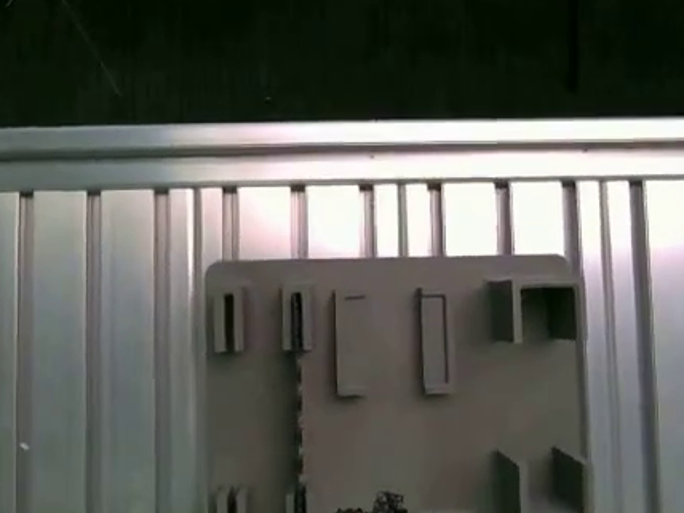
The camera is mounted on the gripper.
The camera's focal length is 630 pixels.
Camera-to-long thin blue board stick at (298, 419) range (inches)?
Roughly 13.7 inches

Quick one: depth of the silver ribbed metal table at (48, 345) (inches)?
Roughly 13.9 inches

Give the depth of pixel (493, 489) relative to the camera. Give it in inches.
Roughly 13.9 inches

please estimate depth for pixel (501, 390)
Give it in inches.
Roughly 14.1 inches

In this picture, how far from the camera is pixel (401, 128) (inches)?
Roughly 14.6 inches

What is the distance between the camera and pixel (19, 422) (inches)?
Roughly 13.8 inches

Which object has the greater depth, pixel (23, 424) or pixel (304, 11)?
Pixel (304, 11)

